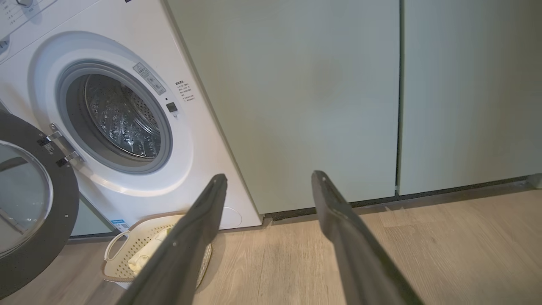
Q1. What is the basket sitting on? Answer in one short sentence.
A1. The basket is on the wooden-looking floor.

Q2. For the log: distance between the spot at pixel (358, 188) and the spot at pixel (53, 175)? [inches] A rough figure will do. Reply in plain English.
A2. I'd say 34 in.

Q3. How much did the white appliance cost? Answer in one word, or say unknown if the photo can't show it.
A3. Unknown

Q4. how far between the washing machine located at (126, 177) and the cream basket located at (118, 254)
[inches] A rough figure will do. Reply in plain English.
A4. 10 in

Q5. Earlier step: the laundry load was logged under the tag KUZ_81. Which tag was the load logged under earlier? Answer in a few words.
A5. Tag KUZ_81

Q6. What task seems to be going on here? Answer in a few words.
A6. Doing the laundry

